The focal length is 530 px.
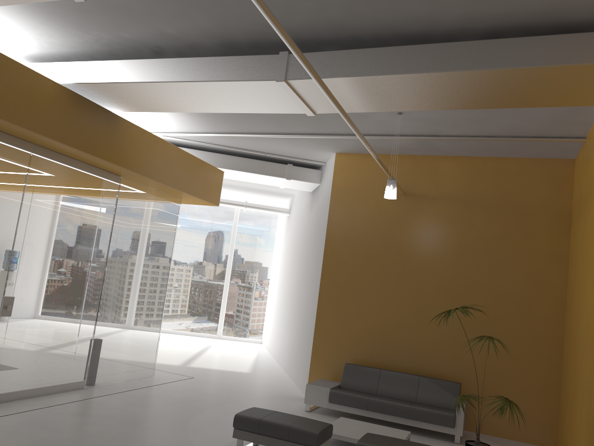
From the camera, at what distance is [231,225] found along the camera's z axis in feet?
57.5

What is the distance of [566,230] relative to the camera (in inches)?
329

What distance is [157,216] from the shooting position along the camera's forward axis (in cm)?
934

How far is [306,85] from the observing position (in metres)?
5.63

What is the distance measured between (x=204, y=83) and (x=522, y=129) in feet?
14.8

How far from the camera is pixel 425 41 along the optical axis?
5361 mm

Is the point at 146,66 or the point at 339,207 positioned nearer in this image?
the point at 146,66

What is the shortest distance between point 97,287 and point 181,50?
3.89m

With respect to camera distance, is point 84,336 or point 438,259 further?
point 438,259

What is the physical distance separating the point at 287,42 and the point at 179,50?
103 inches

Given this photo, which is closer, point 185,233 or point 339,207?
point 339,207

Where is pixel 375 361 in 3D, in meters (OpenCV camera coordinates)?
(1.35, 2.38, 9.05)

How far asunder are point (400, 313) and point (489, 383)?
1758 millimetres

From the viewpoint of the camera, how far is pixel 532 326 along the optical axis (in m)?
8.29

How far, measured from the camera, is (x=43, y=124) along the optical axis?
632 cm

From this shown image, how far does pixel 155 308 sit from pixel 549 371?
661 cm

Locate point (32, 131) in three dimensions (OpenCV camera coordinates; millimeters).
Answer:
(-3100, -1066, 6190)

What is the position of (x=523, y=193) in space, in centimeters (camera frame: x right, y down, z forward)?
(372, -48, 866)

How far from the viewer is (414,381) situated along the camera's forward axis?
8.40 metres

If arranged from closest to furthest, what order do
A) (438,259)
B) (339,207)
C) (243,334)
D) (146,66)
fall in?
(146,66)
(438,259)
(339,207)
(243,334)

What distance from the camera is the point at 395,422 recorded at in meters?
7.78

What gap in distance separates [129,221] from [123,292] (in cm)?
117

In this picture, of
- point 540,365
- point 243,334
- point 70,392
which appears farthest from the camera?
point 243,334
